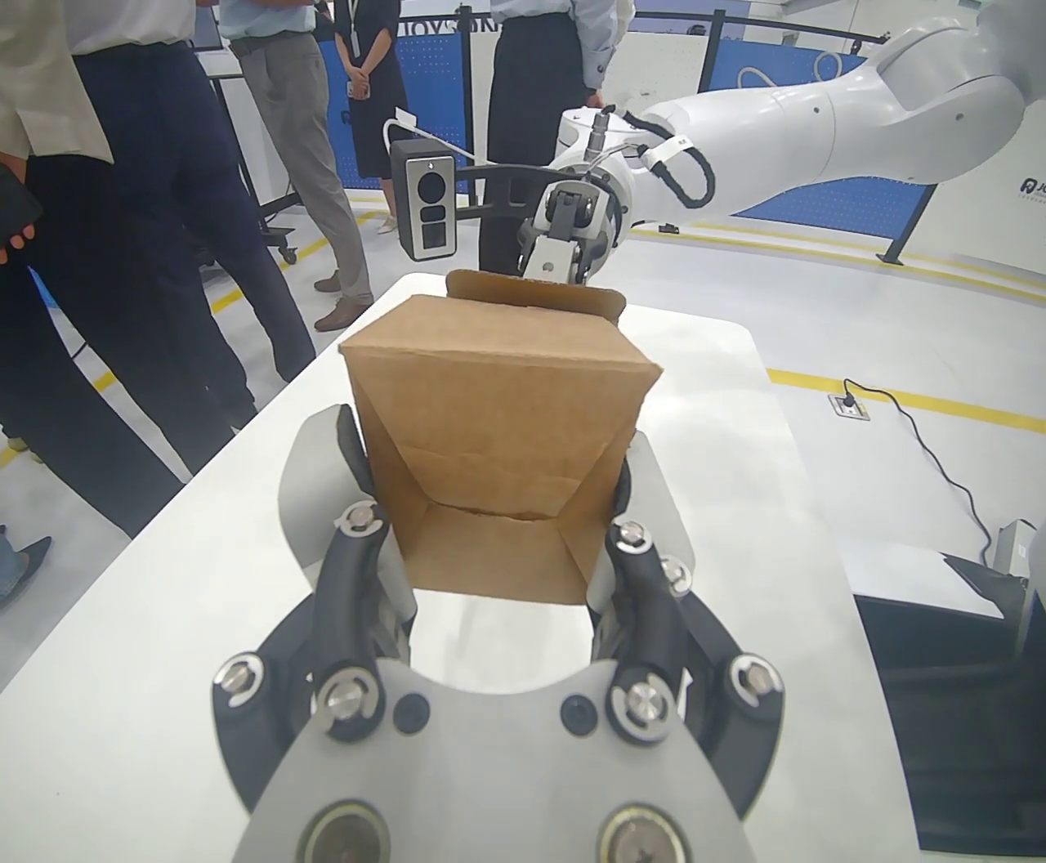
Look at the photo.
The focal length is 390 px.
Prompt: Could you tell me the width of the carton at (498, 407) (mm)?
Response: 66 mm

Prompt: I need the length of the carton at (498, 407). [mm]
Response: 104 mm

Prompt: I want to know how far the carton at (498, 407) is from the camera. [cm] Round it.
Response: 9 cm

